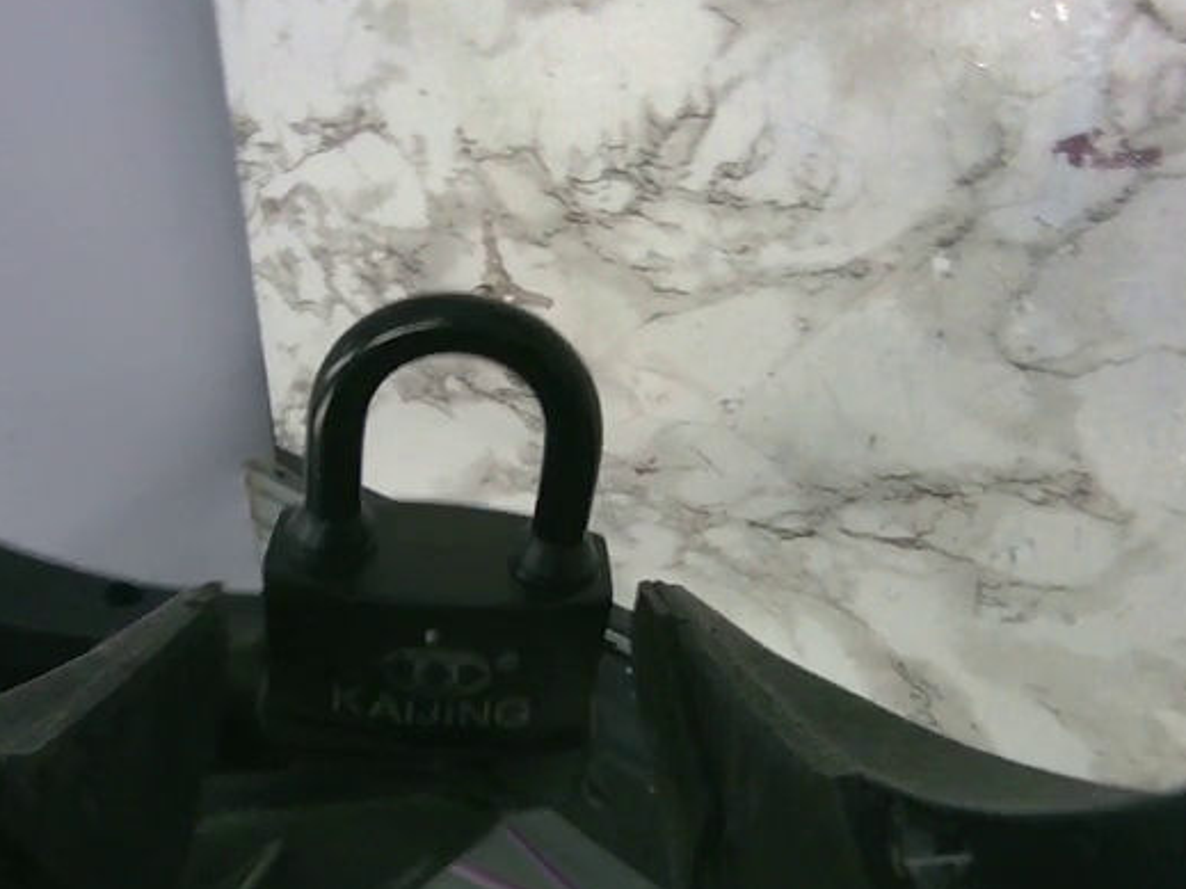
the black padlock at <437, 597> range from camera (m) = 0.127
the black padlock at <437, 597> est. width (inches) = 1.8
